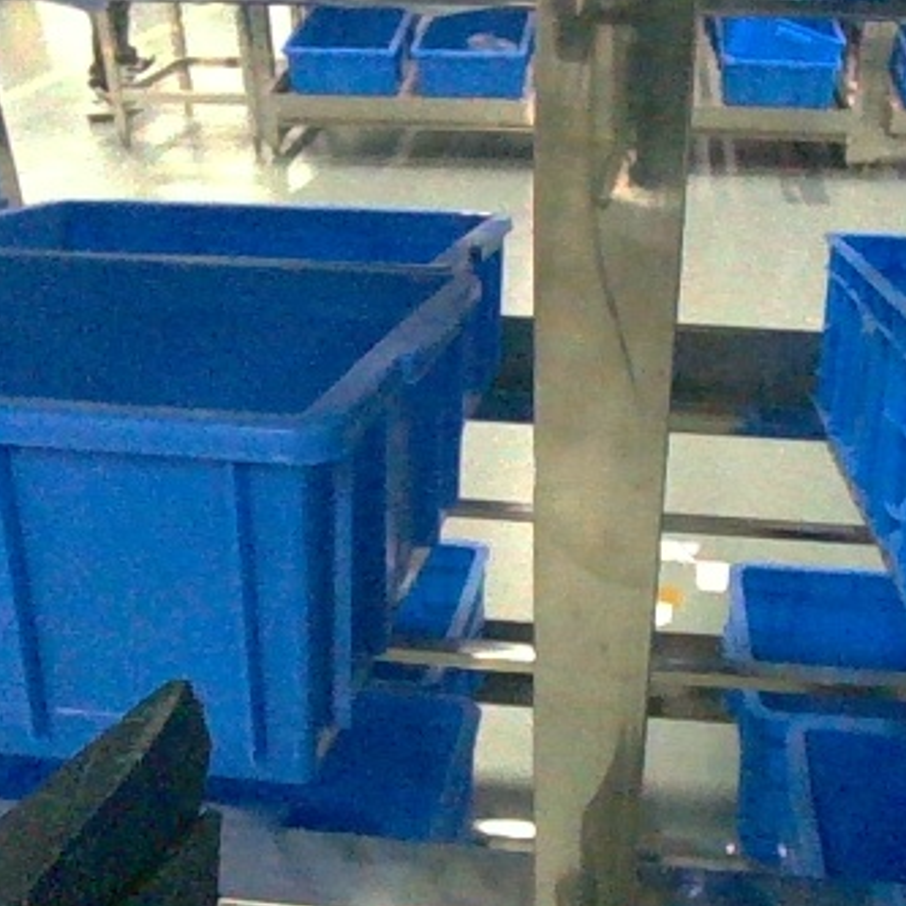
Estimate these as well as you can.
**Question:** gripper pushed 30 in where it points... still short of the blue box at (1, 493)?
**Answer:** no

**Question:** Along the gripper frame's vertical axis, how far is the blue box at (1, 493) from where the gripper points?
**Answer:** 6.6 in down

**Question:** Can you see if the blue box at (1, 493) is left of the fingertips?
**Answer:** yes

